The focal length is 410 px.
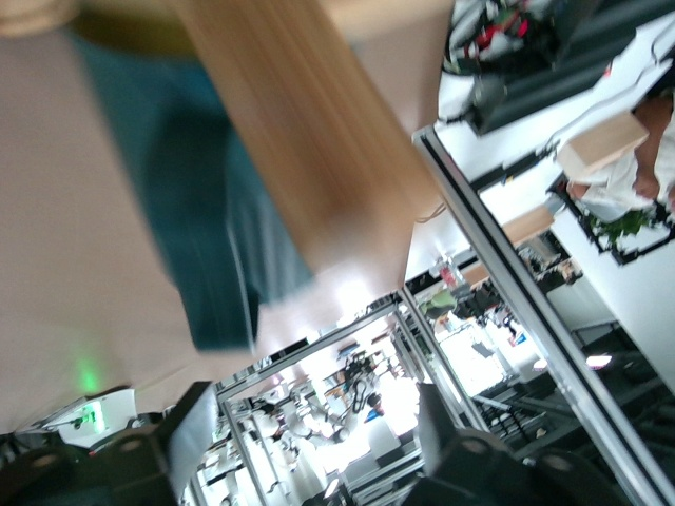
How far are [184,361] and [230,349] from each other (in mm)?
990

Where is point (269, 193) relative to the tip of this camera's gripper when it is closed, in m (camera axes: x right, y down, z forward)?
(-0.025, -0.094, 0.035)

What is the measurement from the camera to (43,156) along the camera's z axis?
369mm

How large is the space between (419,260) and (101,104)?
4.399ft

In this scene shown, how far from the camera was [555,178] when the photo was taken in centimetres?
144.7

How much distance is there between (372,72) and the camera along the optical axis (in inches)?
18.98

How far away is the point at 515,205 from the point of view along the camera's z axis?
1526mm

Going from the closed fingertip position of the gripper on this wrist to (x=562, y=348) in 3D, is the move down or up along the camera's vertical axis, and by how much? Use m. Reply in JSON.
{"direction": "down", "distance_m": 0.059}

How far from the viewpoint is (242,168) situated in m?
0.28

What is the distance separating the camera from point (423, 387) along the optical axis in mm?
145

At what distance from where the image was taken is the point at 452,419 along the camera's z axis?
0.13 metres

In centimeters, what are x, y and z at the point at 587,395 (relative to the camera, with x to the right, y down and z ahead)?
(31.9, 17.9, 52.3)

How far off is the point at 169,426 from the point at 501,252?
1.834 feet

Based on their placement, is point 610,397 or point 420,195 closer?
point 420,195

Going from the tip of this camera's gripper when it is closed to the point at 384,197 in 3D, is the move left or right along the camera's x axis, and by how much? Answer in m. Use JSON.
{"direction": "right", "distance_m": 0.031}

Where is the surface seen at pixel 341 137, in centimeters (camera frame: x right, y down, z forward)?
(0.0, -5.8, 19.7)

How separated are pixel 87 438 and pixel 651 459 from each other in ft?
4.19

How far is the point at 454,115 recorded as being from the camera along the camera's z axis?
670 millimetres

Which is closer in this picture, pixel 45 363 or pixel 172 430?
pixel 172 430

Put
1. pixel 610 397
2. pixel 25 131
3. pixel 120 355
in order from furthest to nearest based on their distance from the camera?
pixel 120 355 > pixel 610 397 > pixel 25 131

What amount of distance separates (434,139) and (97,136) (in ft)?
1.57

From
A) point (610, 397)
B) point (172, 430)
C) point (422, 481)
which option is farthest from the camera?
point (610, 397)

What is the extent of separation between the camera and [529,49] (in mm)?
571

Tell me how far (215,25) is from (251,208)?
0.327 ft

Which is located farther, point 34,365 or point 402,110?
point 34,365

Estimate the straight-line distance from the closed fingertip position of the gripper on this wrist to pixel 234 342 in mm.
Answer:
186

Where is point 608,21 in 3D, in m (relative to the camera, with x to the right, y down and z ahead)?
(0.354, -0.313, 0.537)
